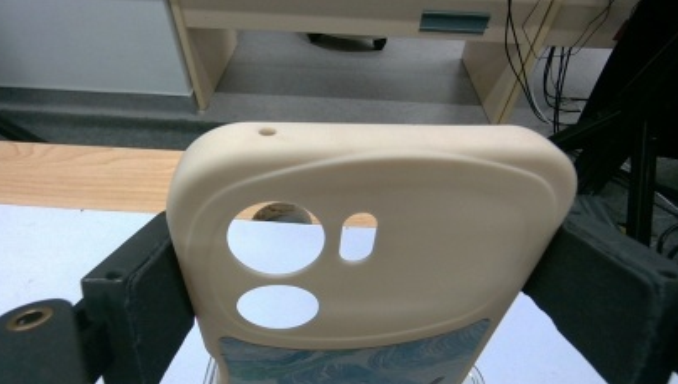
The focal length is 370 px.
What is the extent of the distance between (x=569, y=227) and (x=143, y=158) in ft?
1.170

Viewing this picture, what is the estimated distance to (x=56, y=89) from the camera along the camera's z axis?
54.39 inches

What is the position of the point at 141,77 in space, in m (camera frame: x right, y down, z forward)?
(-0.731, -0.423, 1.331)

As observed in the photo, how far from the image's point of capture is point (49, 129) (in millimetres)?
1346

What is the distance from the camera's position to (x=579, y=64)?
65.11 inches

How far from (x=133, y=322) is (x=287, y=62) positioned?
1821 millimetres

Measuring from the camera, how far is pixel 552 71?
1.417 meters

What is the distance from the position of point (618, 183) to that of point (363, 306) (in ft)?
4.888

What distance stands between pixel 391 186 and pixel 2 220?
1.059ft

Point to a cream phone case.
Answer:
[371,245]

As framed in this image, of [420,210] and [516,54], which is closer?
[420,210]

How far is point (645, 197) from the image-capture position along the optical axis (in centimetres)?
98.7

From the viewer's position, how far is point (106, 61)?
1285 millimetres

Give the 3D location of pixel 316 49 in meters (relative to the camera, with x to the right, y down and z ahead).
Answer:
(-0.116, -0.728, 1.859)

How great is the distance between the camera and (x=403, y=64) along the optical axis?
1.782m

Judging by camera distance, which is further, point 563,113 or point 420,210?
point 563,113

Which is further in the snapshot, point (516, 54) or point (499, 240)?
point (516, 54)

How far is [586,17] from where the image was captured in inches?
44.78
